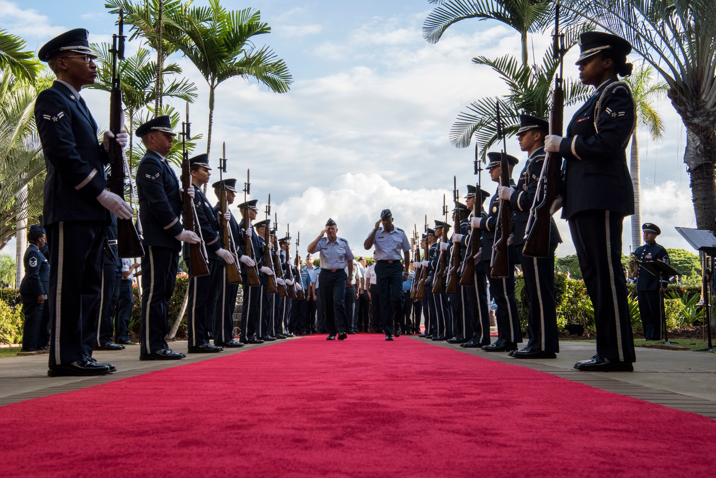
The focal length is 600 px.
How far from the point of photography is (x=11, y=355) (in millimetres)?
6996

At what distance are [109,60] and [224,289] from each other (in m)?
7.01

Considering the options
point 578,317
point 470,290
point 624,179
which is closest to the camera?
point 624,179

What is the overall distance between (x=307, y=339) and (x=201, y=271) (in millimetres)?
5603

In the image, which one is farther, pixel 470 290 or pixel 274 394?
pixel 470 290

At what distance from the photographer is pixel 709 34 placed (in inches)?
359

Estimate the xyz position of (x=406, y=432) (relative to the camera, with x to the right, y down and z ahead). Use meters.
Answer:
(0.15, 0.58, 1.80)

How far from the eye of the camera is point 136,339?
11.5 meters

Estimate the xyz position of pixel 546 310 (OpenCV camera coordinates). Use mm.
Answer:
(1648, 629, 5242)

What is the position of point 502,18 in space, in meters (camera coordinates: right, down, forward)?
(2.61, -3.98, 10.84)

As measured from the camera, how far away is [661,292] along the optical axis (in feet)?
25.2

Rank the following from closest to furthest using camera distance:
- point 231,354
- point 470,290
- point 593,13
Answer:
point 231,354
point 470,290
point 593,13

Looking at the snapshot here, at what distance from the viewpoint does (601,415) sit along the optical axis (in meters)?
2.10

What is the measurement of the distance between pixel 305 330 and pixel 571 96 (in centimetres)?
903

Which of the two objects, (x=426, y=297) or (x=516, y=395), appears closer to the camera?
(x=516, y=395)

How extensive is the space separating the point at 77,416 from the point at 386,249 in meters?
8.04

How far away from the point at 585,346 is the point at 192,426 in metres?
6.59

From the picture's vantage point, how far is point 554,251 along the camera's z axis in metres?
5.36

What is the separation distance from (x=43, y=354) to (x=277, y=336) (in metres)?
5.06

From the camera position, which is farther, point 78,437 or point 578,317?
point 578,317

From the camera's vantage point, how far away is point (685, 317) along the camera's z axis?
12.8 m

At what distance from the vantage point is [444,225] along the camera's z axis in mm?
10695

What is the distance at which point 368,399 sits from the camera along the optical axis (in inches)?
97.3
